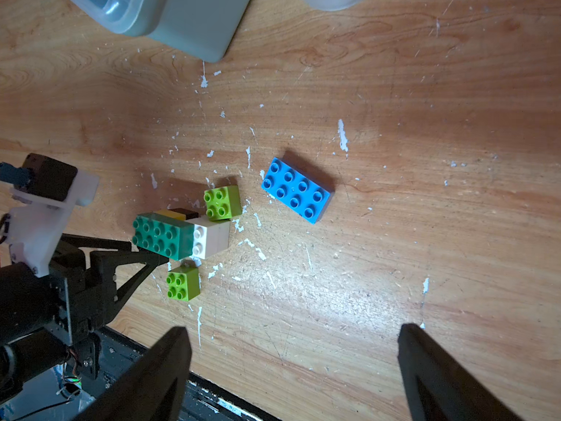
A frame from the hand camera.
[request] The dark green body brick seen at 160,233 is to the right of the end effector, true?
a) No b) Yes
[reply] a
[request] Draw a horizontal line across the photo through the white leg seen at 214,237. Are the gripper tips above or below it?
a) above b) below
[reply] b
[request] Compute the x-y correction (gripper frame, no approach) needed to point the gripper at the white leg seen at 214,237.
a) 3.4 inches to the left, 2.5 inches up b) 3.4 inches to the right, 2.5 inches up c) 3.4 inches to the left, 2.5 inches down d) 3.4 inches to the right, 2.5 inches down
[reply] c
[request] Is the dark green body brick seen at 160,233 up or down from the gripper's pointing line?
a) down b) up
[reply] a
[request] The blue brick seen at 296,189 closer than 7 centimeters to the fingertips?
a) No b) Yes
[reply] a
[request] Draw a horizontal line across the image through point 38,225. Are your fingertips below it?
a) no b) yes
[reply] b
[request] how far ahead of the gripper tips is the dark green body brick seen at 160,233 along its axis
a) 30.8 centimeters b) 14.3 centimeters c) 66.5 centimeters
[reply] b
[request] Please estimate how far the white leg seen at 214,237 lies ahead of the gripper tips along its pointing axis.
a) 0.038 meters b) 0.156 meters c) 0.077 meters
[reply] b
